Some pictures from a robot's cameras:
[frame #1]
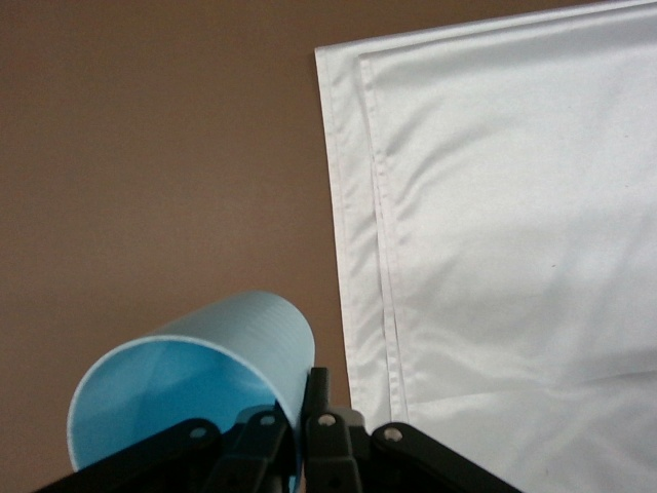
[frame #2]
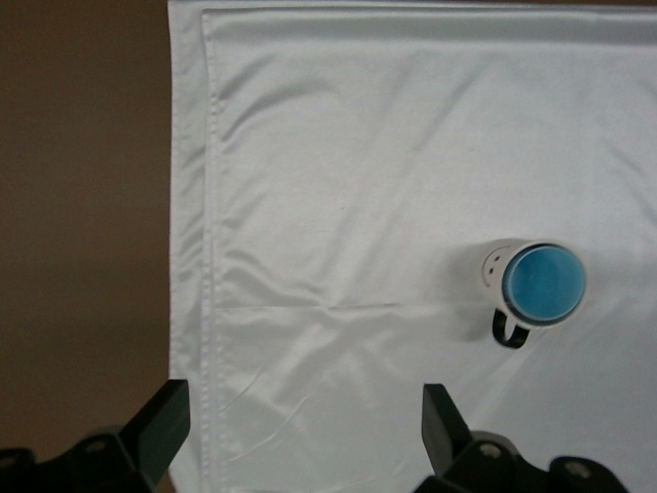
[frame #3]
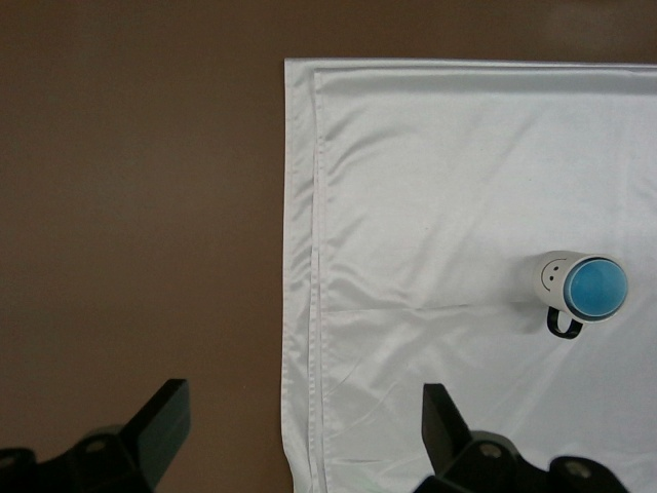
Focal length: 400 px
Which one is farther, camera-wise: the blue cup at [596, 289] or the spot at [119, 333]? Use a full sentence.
Between the spot at [119, 333] and the blue cup at [596, 289], the one that lies farther from the camera is the spot at [119, 333].
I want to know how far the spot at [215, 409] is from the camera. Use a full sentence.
The camera depth at the spot at [215, 409] is 63cm.
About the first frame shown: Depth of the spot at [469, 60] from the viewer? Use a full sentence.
The distance from the camera to the spot at [469, 60] is 39cm.
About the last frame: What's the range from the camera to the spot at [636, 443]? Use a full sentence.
The depth of the spot at [636, 443] is 64cm.
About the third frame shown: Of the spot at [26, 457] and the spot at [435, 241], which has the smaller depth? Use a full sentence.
Looking at the spot at [26, 457] and the spot at [435, 241], what sits nearer the lens is the spot at [26, 457].
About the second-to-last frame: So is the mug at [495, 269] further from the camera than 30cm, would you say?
Yes
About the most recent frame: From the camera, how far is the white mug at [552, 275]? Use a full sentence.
The camera is separated from the white mug at [552, 275] by 55cm.
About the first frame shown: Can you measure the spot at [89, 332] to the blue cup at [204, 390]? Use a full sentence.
The spot at [89, 332] and the blue cup at [204, 390] sit about 33cm from each other.
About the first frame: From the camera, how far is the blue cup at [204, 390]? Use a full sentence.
The blue cup at [204, 390] sits 19cm from the camera.
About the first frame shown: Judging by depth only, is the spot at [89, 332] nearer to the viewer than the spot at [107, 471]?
No
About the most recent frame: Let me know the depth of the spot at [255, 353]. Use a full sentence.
The spot at [255, 353] lies at roughly 62cm from the camera.
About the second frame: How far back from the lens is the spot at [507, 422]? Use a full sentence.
The estimated depth of the spot at [507, 422] from the camera is 51cm.
